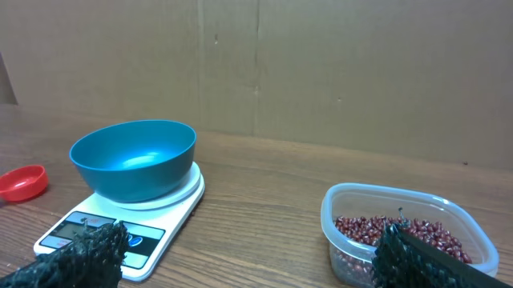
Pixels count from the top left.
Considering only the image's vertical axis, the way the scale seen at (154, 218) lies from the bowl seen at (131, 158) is down.
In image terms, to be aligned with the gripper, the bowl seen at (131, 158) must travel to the right.
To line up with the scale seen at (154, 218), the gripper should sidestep left.
